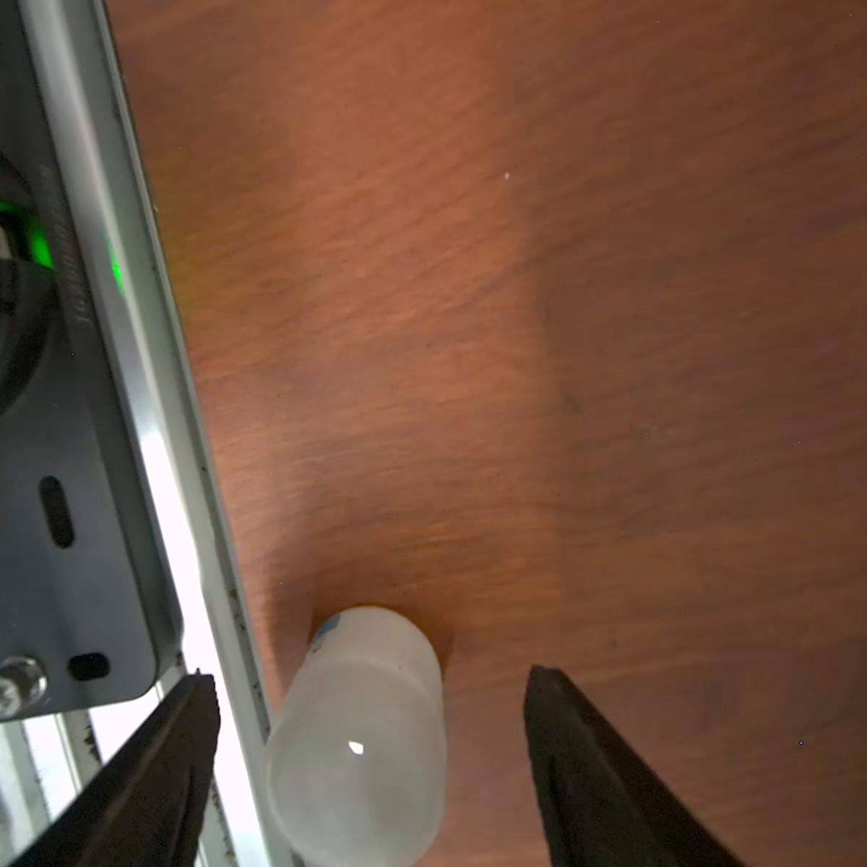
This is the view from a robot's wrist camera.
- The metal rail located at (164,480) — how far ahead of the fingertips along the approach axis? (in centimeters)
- 3.4 centimeters
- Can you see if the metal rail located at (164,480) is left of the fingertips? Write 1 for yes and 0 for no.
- 1
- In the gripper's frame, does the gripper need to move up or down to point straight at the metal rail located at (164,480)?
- up
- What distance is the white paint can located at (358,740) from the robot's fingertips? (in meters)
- 0.011 meters
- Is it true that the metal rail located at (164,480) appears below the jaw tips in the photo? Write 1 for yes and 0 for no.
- 0
